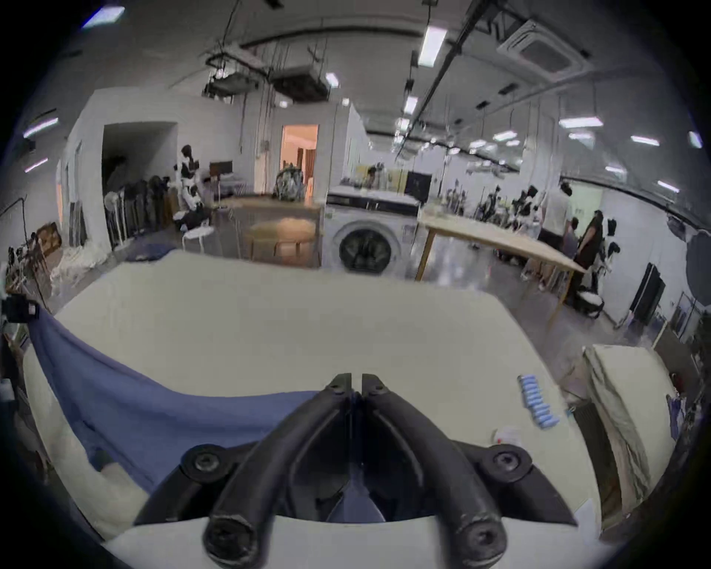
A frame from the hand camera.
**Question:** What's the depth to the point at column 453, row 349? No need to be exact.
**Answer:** 56 cm

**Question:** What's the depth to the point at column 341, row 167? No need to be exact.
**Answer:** 550 cm

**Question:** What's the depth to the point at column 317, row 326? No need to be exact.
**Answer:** 59 cm

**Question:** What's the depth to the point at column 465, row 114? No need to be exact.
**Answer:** 543 cm

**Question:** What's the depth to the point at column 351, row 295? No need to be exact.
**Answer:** 76 cm

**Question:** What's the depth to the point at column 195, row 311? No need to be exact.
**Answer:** 56 cm

